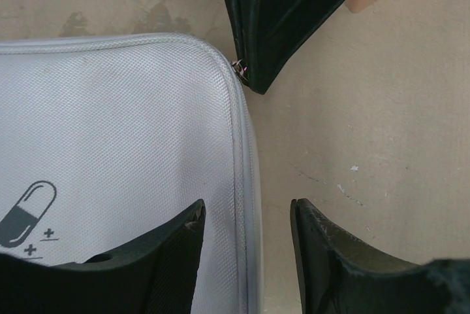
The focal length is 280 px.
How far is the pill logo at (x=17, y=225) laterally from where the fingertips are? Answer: left: 139 mm
